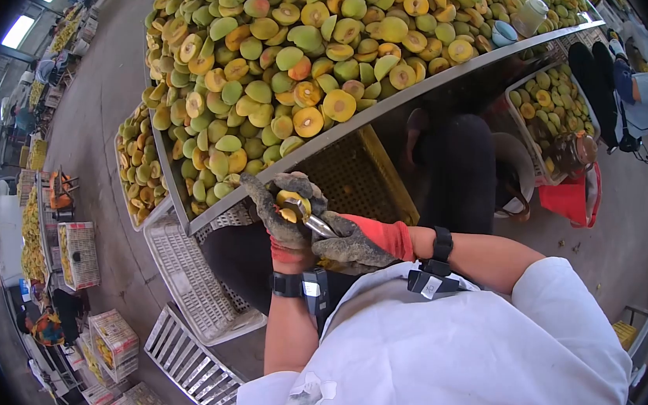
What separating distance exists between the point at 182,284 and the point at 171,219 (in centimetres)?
27.5

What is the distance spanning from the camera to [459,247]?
27.4 centimetres

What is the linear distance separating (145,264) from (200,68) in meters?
1.23

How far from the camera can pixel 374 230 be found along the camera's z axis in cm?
30.6

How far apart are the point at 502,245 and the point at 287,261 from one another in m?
0.30

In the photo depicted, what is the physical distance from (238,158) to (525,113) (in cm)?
85.9

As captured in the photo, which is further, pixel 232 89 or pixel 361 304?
pixel 232 89

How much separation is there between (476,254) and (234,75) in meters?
0.56

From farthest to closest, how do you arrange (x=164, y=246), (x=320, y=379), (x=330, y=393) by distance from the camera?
(x=164, y=246) → (x=320, y=379) → (x=330, y=393)

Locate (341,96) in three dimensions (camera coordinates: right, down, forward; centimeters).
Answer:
(3.2, -20.0, 42.0)

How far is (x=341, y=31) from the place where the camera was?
0.39 m

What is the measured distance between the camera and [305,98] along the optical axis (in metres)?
0.45

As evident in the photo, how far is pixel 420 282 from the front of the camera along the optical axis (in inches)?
11.01

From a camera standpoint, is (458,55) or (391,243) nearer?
(391,243)

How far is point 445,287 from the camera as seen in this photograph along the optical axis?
0.28 metres

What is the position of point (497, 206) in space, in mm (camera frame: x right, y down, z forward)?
(584, 13, 658)

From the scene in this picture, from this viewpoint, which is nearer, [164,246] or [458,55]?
[458,55]

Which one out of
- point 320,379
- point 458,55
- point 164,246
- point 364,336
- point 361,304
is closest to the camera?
point 320,379

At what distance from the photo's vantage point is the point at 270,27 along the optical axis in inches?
15.01

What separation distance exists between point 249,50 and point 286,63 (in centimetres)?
10.0

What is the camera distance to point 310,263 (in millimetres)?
356

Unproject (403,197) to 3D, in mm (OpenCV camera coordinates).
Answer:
(210, -14, 615)

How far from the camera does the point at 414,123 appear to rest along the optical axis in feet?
2.75
